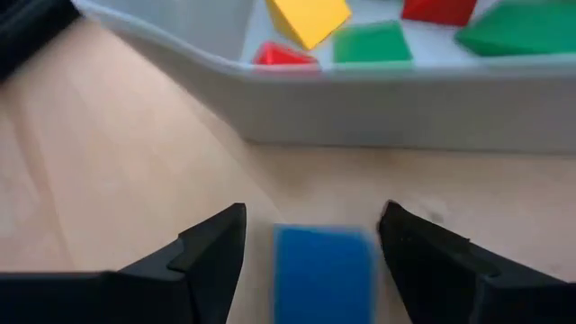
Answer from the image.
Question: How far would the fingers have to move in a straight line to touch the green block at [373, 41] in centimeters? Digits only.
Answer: 8.2

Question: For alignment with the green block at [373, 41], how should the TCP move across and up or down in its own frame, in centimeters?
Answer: 2.8 to the right / 6.1 up

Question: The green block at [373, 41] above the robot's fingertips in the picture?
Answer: yes

